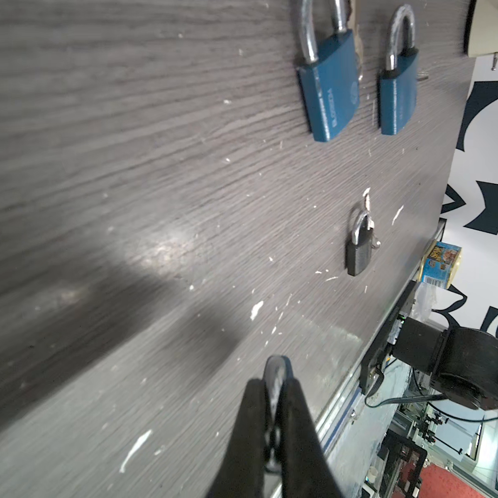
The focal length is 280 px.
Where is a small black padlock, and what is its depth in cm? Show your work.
Position in the image: (361, 242)
Opposite edges: (353, 275), (367, 211)
Size in pixels = sqrt((367 - 353)**2 + (275 - 211)**2) = 66 px
Actual size ~ 5.0 cm
Distance from the camera = focal length * actual size / size in pixels = 280 * 5.0 / 66 = 21.2 cm
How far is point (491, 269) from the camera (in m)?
0.598
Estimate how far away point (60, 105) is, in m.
0.067
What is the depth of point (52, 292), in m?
0.076
